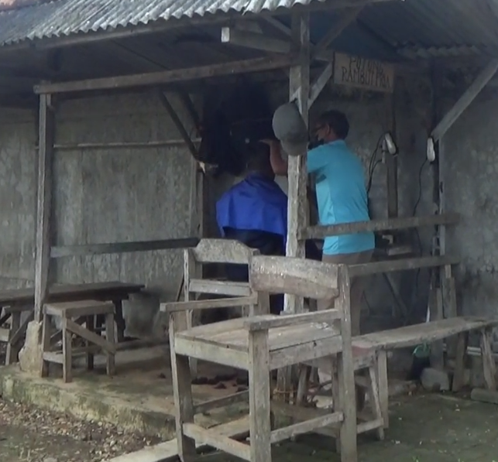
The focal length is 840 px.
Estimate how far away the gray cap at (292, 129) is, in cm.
564.1
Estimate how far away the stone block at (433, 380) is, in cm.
681.6
